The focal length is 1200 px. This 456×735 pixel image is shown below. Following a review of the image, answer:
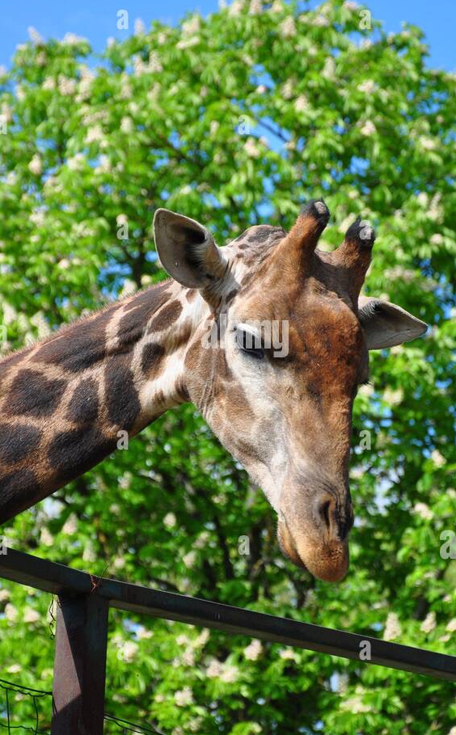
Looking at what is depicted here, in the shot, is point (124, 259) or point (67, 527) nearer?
point (67, 527)

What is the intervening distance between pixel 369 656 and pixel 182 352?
115 cm

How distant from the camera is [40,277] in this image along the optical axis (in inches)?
407

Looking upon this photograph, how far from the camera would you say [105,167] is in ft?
34.7

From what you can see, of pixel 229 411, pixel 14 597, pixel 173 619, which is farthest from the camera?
pixel 14 597

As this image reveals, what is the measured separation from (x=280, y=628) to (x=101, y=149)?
8.15 meters

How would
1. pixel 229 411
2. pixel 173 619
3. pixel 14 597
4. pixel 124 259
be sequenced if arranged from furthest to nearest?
pixel 124 259 > pixel 14 597 > pixel 229 411 > pixel 173 619

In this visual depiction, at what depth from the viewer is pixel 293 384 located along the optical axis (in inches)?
135

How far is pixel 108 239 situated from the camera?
34.5 feet

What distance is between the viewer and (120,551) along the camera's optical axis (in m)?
9.89

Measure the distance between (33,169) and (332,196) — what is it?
2959 mm

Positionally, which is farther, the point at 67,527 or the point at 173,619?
the point at 67,527

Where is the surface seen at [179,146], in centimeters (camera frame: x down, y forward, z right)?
(-205, 1119, -45)

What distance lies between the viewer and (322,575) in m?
3.10

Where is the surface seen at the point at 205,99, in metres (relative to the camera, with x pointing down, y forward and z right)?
(-2.50, 11.22, -0.21)

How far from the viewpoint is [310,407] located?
11.1 ft

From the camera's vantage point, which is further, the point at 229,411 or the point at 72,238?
the point at 72,238

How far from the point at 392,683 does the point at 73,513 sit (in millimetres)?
2867

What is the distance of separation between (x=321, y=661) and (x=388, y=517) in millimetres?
1588

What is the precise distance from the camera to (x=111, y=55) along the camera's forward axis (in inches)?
495

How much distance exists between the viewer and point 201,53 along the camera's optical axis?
11.5 m

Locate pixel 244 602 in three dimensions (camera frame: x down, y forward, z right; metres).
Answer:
(1.92, 9.81, 0.14)

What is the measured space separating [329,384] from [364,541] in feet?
23.9
